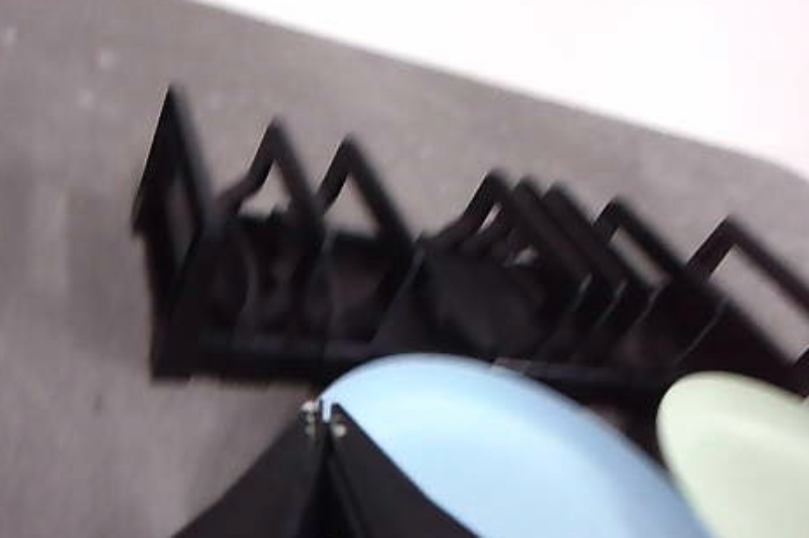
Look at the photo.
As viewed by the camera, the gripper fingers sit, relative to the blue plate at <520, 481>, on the left.
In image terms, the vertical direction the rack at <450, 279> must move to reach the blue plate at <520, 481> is down.
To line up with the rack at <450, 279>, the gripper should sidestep right.
